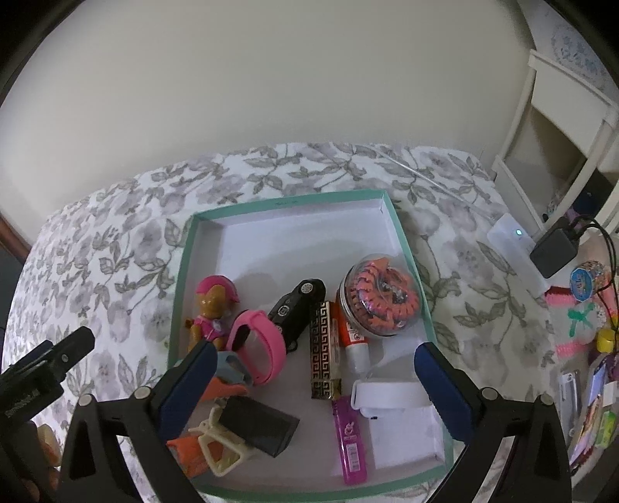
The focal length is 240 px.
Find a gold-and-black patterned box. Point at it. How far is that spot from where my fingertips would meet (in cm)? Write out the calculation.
Where the fingertips would meet: at (315, 338), depth ≈ 12.9 cm
Gold-and-black patterned box: at (324, 348), depth ≈ 18.0 cm
Forward = object depth - fingertip depth = 18.0 - 12.9 = 5.1 cm
Right of the fingertips ≈ 0.7 cm
Down from the fingertips ≈ 2.3 cm
Distance = √(forward² + right² + down²) = √(5.1² + 0.7² + 2.3²) = 5.6 cm
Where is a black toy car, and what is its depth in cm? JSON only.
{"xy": [296, 306], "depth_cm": 19.2}
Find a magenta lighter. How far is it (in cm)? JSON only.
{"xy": [350, 441], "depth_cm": 15.3}
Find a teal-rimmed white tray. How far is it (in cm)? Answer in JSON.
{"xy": [402, 240], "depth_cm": 22.8}
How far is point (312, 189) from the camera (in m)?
0.306
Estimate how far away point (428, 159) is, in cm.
33.6
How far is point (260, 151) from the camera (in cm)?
36.2
